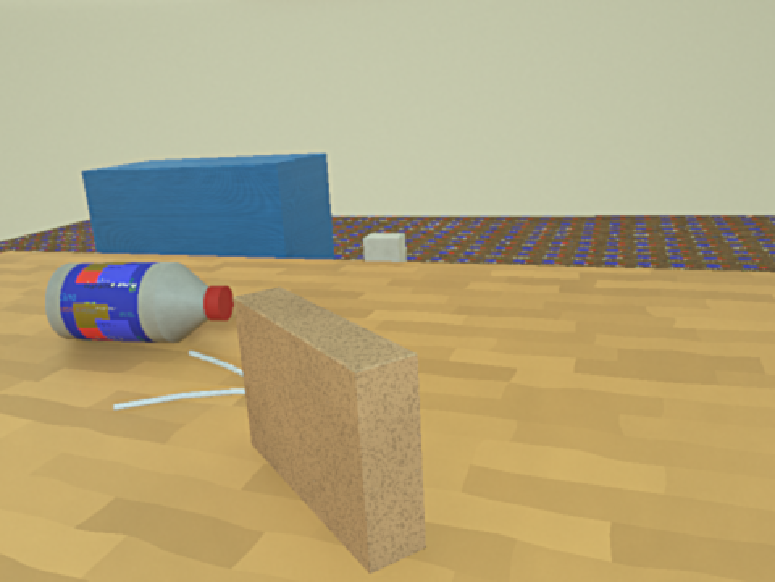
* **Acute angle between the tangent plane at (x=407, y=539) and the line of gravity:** 0 degrees
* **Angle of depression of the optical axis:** 16 degrees
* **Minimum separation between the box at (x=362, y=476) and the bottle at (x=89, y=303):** 16.7 centimetres
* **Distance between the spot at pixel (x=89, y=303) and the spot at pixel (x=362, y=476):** 36.3 centimetres
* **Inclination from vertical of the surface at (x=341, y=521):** 0 degrees
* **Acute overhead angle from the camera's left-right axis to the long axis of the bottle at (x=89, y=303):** 12 degrees
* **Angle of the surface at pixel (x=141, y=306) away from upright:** 12 degrees
